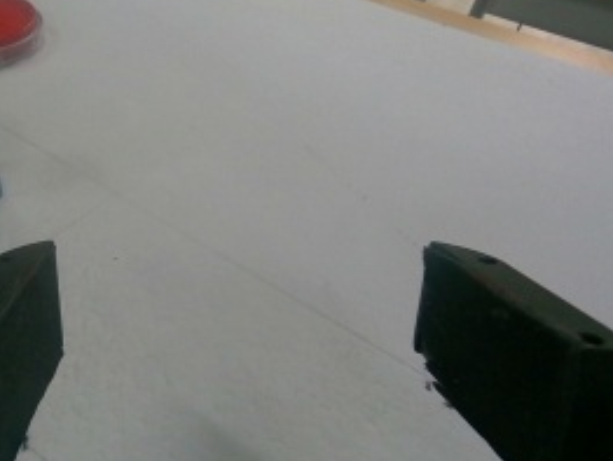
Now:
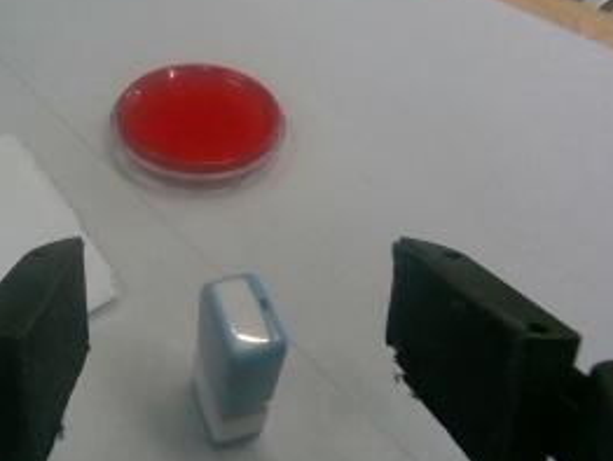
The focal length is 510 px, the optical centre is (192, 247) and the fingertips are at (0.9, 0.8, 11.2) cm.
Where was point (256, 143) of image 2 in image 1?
[17, 31]
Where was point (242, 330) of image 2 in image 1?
out of view
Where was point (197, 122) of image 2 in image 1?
out of view
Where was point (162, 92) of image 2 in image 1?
out of view
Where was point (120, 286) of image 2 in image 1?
out of view
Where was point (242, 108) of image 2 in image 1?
[6, 13]
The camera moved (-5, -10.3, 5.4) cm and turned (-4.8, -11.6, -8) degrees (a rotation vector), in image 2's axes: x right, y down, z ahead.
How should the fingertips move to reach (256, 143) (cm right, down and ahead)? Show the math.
In image 1: (17, 31)
Lens distortion: small
With the camera's turn undone = (17, 31) rotated by (4.8, 11.6, 8) degrees = (155, -26)
Shift in y = -26 - 143 = -169 px
Pixels from centre = -26 - 247 = -273 px
Depth = (focal length * move down - pixels from centre * move ahead) / shift = (510 * (-10.3) - (-273) * 5.4) / (-169) = (-5253 - (-1474.2)) / (-169) = -3778.8 / (-169) = 22.4 cm
Right of the camera = (x - centre x) * depth / focal length = (256 - 192) * 22.4 / 510 = 2.8 cm
Down from the camera = (y - centre y) * depth / focal length = (143 - 247) * 22.4 / 510 = -4.6 cm
Offset = (right, down, depth) - fingertips = (2.8, -4.6, 22.4) - (0.9, 0.8, 11.2) = (1.9, -5.4, 11.2) cm
If I closed now, would that point be between the fingertips? no
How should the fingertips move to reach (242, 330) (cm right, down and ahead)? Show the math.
In image 1: out of view, so can't triangulate
Depth ~ 11.2 cm
Right of the camera = (x - centre x) * depth / focal length = (242 - 192) * 11.2 / 510 = 1.1 cm
Down from the camera = (y - centre y) * depth / focal length = (330 - 247) * 11.2 / 510 = 1.8 cm
Offset = (right, down, depth) - fingertips = (1.1, 1.8, 11.2) - (0.9, 0.8, 11.2) = (0.2, 1.0, 0.0) cm
If I closed now, would that point be between the fingertips? yes
